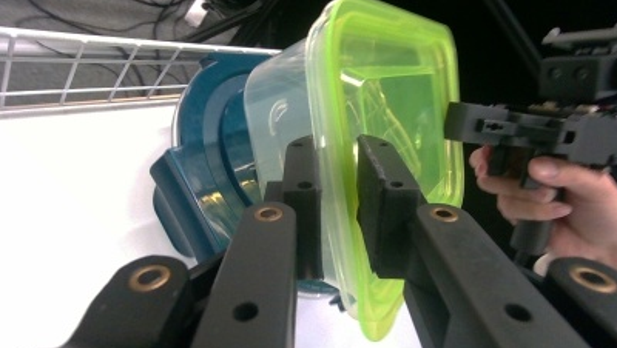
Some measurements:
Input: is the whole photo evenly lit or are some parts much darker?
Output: it's uneven, with a bright white surface on the left and a very dark area at the upper right.
Input: From where this photo was taken, how far away is the spot near (207, 179) in cm? Answer in a sentence.
Output: The distance from the camera to the spot near (207, 179) is 14.5 centimeters.
Input: I want to know how far the spot at pixel (250, 185) is from the camera. Report lengths in cm. Answer in a sentence.
Output: The depth of the spot at pixel (250, 185) is 16.0 centimeters.
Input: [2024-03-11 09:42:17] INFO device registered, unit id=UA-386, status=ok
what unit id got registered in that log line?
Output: UA-386
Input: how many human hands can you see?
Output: just one
Input: Relative to the spot at pixel (43, 191), how far back does the spot at pixel (549, 247) sit in cm? Answer in a sentence.
Output: Relative to the camera, the spot at pixel (549, 247) is deeper than the spot at pixel (43, 191) by 11.3 centimeters.
Input: The spot at pixel (250, 188) and the spot at pixel (509, 190): which of them is farther from the lens? Answer in a sentence.
Output: Between the spot at pixel (250, 188) and the spot at pixel (509, 190), the object deeper in the scene is the spot at pixel (509, 190).
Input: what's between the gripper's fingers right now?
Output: the rim of a clear plastic container with a bright green edge.
